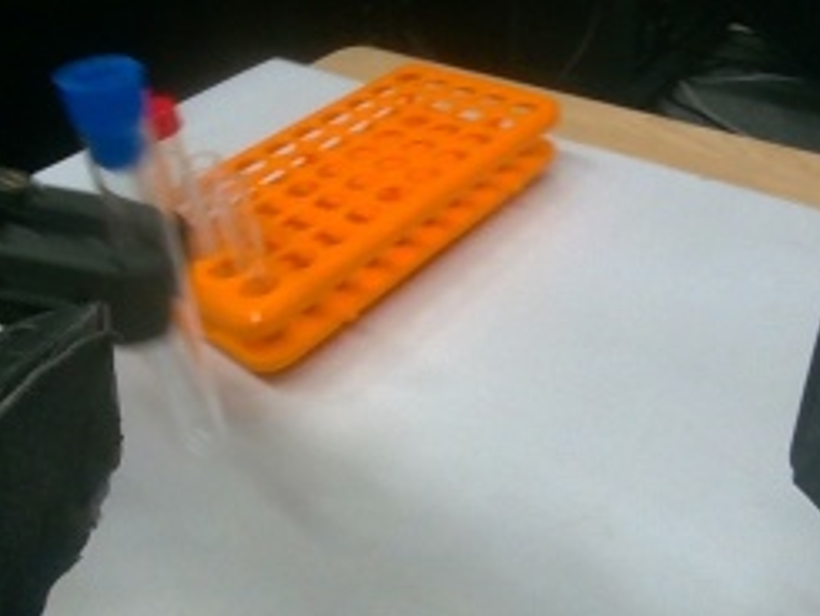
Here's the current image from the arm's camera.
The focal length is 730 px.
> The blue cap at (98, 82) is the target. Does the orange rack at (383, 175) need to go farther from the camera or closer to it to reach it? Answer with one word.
closer
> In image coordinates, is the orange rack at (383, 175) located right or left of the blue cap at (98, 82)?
right
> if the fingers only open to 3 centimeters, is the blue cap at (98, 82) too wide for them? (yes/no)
No
